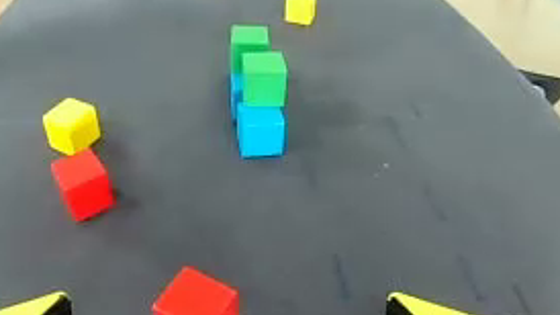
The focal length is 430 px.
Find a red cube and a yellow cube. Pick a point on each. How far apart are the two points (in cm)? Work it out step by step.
Red cube: at (82, 183), depth ≈ 25.3 cm
Yellow cube: at (74, 121), depth ≈ 29.9 cm
Gap in the image plane ≈ 4.8 cm
Depth gap = 29.9 - 25.3 = 4.6 cm
Distance = √(gap in the image plane² + depth gap²) = √(4.8² + 4.6²) = 6.6 cm
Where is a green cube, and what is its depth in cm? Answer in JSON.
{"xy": [264, 70], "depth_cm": 29.6}
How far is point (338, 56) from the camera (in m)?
0.439
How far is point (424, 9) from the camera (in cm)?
56.6
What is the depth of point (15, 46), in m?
0.463
